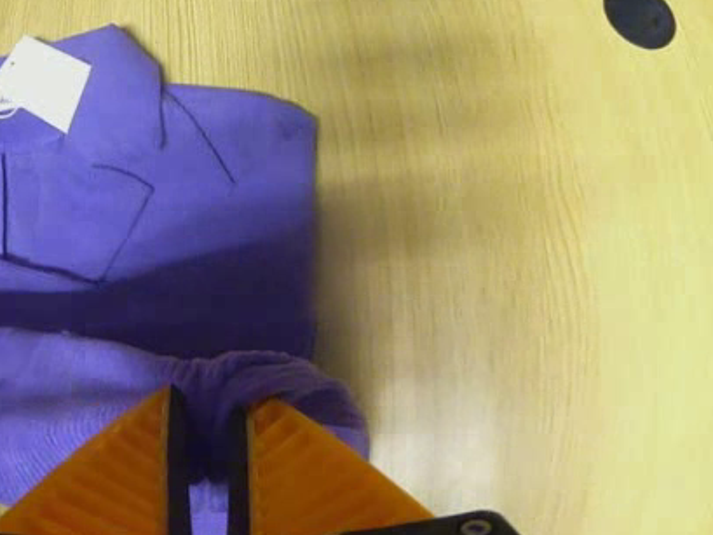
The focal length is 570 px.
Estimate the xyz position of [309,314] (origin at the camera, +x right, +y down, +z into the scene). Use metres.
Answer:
(-0.023, 0.028, 0.288)

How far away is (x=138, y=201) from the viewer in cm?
29.1

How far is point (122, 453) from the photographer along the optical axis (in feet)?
0.358

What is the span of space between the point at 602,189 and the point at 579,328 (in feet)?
0.290

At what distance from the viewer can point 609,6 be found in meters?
0.316

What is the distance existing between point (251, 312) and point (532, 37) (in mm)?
249

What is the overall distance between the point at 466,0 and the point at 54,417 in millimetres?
335

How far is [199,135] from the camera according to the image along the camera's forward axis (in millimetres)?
295

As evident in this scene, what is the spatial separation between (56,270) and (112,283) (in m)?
0.037

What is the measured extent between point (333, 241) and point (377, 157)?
57mm

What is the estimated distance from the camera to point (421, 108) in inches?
12.09

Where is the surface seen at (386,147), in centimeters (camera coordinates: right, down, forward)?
(1.8, -7.4, 30.4)

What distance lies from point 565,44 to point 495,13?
5.0 centimetres

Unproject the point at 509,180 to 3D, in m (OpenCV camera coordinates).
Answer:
(0.088, -0.051, 0.305)

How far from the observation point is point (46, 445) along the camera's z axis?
0.495 ft

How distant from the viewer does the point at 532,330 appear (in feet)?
0.972

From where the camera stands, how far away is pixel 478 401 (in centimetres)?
29.2

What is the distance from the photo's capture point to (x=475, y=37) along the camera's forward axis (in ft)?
1.025
